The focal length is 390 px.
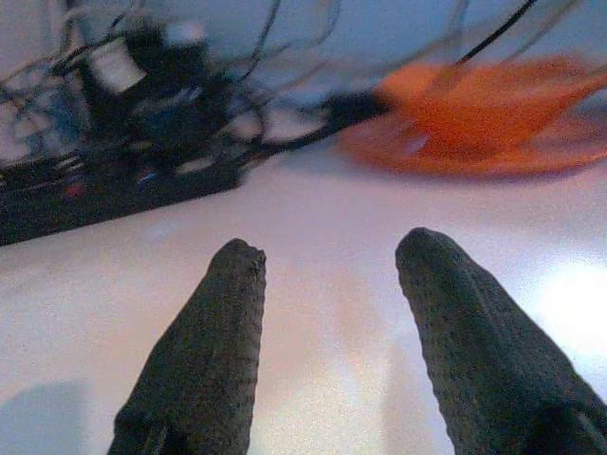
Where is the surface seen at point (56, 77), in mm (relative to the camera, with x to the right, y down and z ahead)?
(-317, -192, 481)

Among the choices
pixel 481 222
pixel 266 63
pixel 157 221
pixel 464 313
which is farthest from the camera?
pixel 266 63

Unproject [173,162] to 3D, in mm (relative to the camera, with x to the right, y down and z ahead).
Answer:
(-110, -54, 314)

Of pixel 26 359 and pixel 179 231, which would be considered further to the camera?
pixel 179 231

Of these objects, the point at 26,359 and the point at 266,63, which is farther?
the point at 266,63

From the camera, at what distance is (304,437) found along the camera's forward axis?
128mm

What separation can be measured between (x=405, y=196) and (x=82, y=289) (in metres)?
0.219

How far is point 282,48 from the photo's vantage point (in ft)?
1.694

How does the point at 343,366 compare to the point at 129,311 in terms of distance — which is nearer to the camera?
the point at 343,366

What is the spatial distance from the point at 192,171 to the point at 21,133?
0.303 meters

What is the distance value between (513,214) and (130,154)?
0.288m

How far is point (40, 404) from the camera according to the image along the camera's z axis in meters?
0.152

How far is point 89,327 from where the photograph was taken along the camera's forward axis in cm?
19.0

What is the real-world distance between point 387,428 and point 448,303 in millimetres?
76

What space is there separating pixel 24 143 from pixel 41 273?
31.6 centimetres

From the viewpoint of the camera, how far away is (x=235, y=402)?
68 millimetres

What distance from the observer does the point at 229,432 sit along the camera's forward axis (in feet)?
0.215

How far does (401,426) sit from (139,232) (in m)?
0.223

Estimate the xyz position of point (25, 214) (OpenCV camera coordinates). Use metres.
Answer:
(-0.207, -0.010, 0.280)

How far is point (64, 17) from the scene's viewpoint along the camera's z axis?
0.507 meters

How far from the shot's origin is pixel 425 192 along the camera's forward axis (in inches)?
11.12

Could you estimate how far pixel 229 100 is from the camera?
1.710 feet

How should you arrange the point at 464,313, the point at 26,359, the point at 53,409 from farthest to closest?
the point at 26,359 → the point at 53,409 → the point at 464,313
